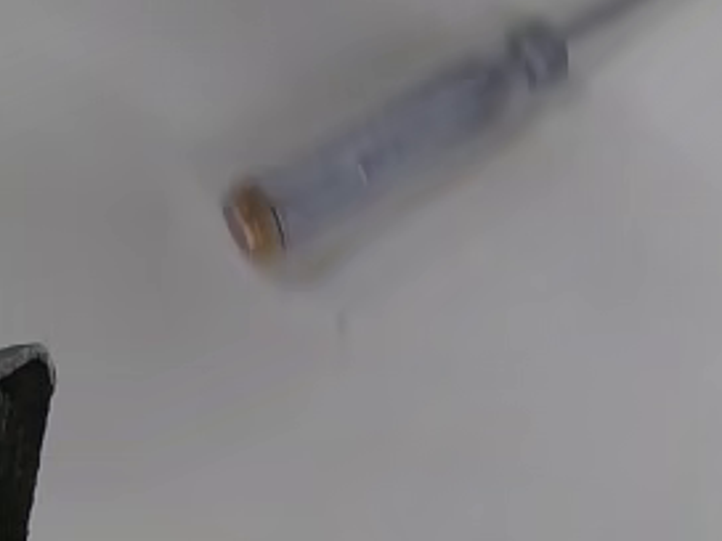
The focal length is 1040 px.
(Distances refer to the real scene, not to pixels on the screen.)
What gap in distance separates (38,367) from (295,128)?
0.10 meters

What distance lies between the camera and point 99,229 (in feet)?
0.58

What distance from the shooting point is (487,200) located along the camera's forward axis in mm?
187

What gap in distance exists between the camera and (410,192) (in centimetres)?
18.6

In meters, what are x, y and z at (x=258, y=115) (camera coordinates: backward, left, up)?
(-0.188, 0.019, 0.028)

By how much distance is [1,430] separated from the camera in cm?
8.7

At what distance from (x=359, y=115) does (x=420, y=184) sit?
0.02m

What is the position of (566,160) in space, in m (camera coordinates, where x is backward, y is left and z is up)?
(-0.191, -0.037, 0.020)

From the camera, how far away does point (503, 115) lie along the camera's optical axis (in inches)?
7.60

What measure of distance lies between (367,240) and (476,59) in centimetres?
3.9

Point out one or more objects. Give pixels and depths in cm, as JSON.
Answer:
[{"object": "small grey screwdriver", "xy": [457, 104], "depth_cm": 18.6}]

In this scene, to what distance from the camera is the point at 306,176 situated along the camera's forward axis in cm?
17.6

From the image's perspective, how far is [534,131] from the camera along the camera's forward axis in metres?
0.19

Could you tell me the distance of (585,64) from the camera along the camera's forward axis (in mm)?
199
